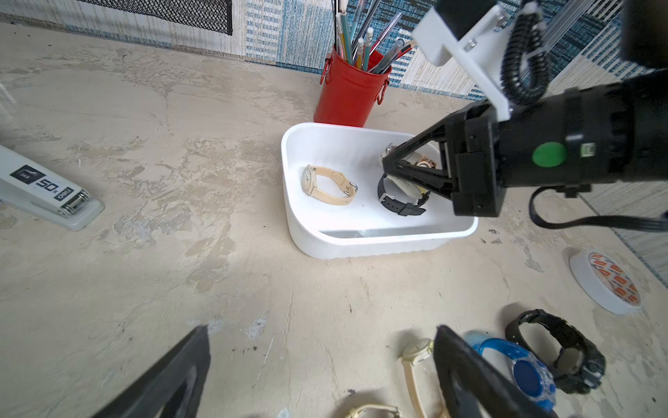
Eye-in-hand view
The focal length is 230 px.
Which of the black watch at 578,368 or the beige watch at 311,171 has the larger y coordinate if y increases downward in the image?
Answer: The black watch.
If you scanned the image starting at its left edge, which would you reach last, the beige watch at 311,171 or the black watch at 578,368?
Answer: The black watch.
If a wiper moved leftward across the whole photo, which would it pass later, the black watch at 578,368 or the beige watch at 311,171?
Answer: The beige watch.
